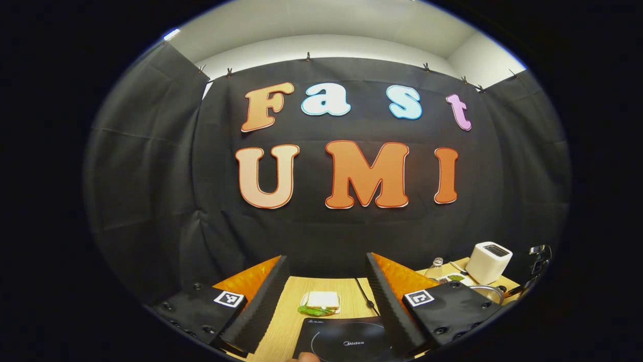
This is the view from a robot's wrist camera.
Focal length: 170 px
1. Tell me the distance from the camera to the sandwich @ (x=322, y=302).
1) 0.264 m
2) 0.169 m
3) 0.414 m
3)
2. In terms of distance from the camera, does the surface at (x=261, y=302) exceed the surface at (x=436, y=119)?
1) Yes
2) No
2)
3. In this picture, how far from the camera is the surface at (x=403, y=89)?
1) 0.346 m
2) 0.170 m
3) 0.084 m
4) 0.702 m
4)
